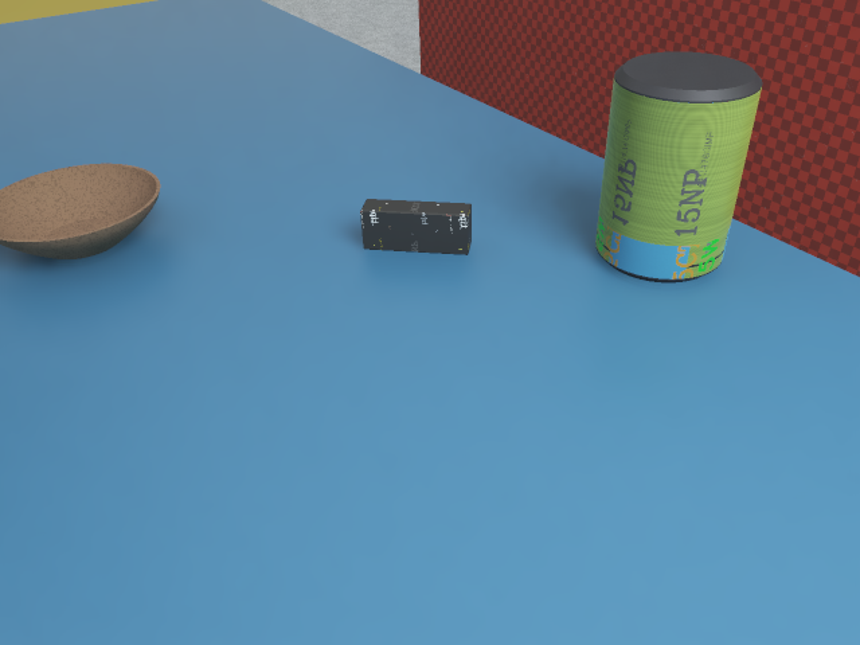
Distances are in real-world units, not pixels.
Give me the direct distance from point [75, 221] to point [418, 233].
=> Around 23.8 centimeters.
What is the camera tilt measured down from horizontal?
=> Around 35°.
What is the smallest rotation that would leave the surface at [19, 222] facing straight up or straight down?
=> Around 41°.
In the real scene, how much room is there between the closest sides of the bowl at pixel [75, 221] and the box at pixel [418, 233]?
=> Around 13.1 centimeters.
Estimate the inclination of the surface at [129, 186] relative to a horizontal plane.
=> Around 47°.
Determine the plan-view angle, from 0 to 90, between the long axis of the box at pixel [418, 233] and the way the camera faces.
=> Around 79°.
